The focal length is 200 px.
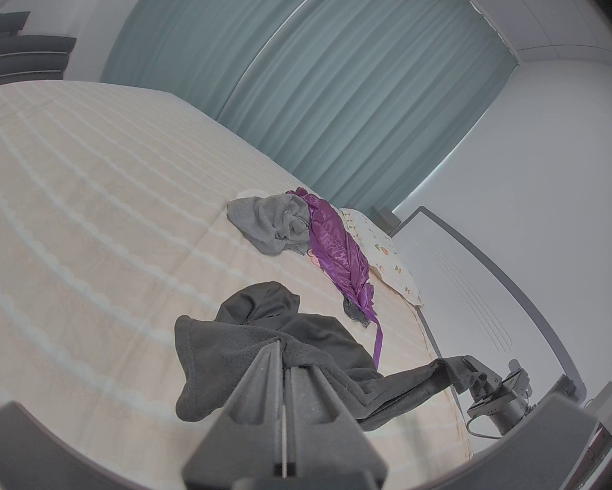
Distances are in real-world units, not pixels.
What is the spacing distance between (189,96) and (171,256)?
5.815 ft

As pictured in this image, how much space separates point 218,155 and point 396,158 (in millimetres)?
1441

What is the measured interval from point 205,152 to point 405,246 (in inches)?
50.83

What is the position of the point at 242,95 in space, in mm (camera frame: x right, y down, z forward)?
(-471, -1182, 1261)

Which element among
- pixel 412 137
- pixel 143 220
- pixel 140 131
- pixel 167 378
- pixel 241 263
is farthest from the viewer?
pixel 412 137

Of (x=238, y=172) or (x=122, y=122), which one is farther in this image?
(x=238, y=172)

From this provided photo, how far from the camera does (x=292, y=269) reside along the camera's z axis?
456mm

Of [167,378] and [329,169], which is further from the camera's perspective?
[329,169]

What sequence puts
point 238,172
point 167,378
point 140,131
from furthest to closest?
point 238,172
point 140,131
point 167,378

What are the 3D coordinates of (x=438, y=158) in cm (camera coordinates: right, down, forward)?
(117.9, -75.4, 147.2)

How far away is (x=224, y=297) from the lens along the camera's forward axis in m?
0.274

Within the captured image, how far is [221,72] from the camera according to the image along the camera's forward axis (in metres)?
1.150

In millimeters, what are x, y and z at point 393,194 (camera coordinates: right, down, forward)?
(784, -452, 1662)

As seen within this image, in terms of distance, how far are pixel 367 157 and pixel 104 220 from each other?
1.685 metres

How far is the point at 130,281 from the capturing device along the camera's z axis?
0.184m

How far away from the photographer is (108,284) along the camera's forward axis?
6.28 inches

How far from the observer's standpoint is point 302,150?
1.493m

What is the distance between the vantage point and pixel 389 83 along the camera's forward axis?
3.932 feet

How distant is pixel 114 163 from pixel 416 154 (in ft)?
6.220

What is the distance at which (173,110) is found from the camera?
28.52 inches

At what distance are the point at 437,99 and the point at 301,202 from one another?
1720 millimetres

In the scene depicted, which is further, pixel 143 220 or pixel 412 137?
pixel 412 137

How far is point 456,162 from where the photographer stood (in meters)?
1.302
